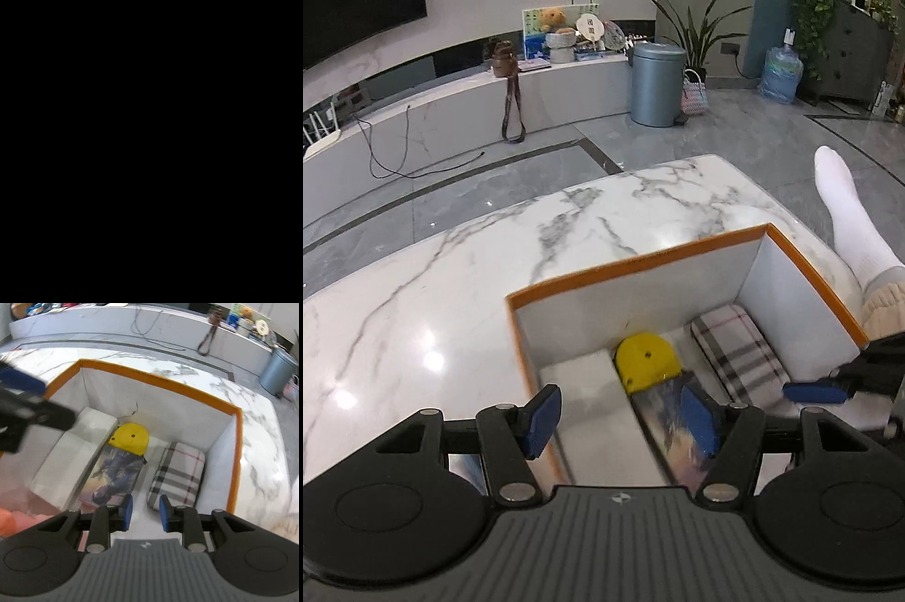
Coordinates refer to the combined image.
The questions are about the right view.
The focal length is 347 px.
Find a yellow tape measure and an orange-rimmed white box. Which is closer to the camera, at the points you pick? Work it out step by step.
Yellow tape measure: at (647, 362), depth ≈ 29.2 cm
Orange-rimmed white box: at (642, 267), depth ≈ 24.2 cm
Depths: 24.2 < 29.2
Answer: orange-rimmed white box
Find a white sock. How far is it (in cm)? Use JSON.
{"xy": [851, 218], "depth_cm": 39.9}
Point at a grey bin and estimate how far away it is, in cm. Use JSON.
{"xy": [656, 83], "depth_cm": 132.5}
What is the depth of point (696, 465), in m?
0.23
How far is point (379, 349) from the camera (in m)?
0.31
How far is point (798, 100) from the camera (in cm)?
206.4
